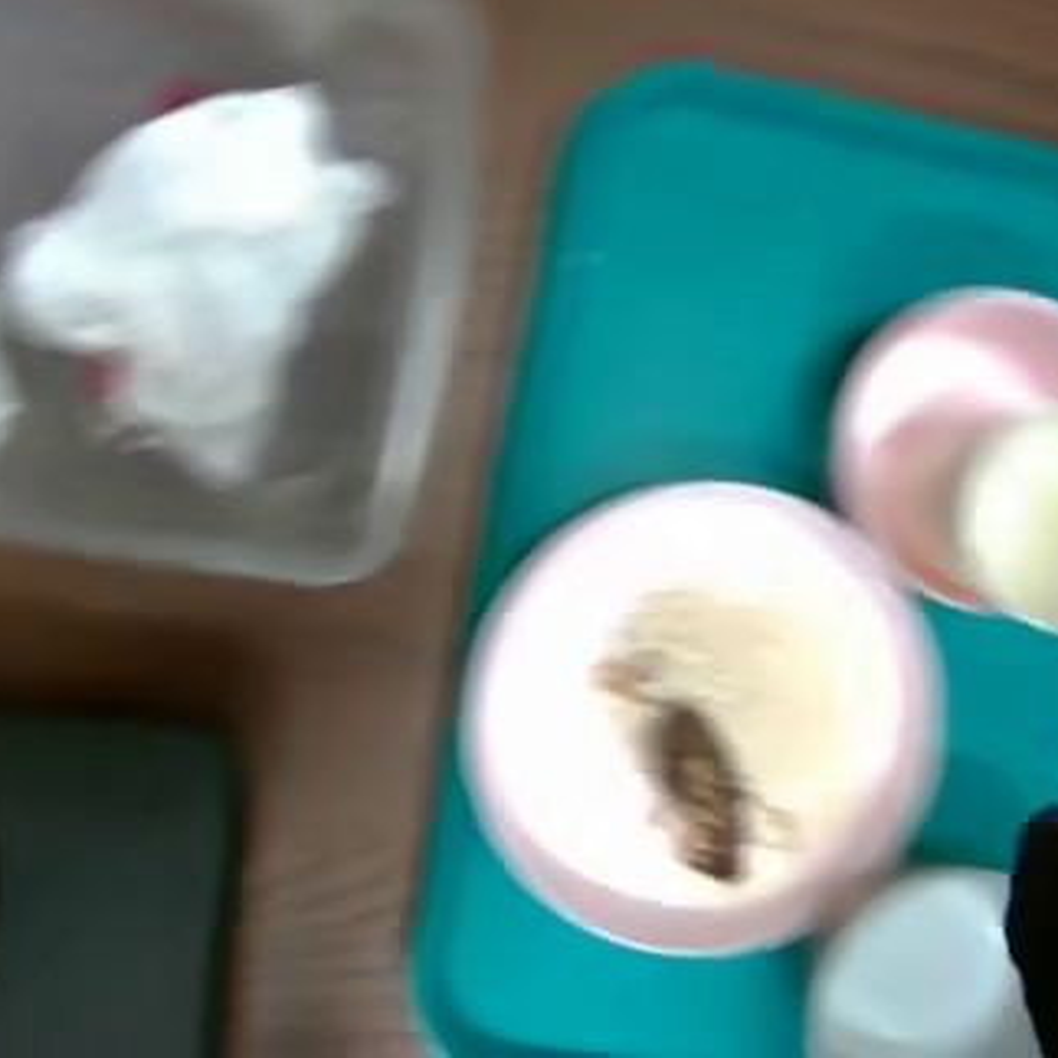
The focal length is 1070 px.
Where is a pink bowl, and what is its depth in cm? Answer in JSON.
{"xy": [676, 535], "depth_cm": 42.2}
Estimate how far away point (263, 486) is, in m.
0.415
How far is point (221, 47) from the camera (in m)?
0.405
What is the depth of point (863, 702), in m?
0.433
